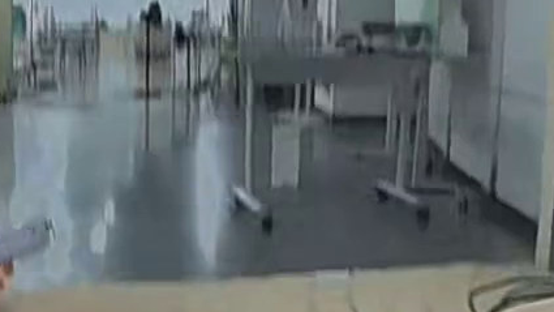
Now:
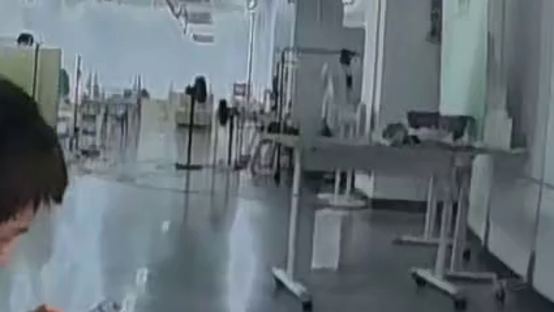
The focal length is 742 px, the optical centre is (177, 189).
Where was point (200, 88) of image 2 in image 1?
[155, 13]
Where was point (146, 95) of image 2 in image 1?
[103, 26]
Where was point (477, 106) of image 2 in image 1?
[432, 12]
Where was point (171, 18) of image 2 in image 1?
out of view
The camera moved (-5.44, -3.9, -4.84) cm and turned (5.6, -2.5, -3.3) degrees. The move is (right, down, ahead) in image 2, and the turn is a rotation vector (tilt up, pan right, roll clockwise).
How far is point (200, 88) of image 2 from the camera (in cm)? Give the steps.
In image 1: (155, 13)
Lens distortion: small
With the camera's turn undone = (155, 13) rotated by (-5.6, 2.5, 3.3) degrees = (195, 88)
Disparity in x = 195 - 200 = -5 px, too small to triangulate
Depth ≈ 679.0 cm
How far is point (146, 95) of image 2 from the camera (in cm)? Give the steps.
In image 1: (103, 26)
Lens distortion: small
With the camera's turn undone = (103, 26) rotated by (-5.6, 2.5, 3.3) degrees = (144, 98)
Disparity in y = 98 - 95 = 3 px, too small to triangulate
Depth ≈ 678.1 cm
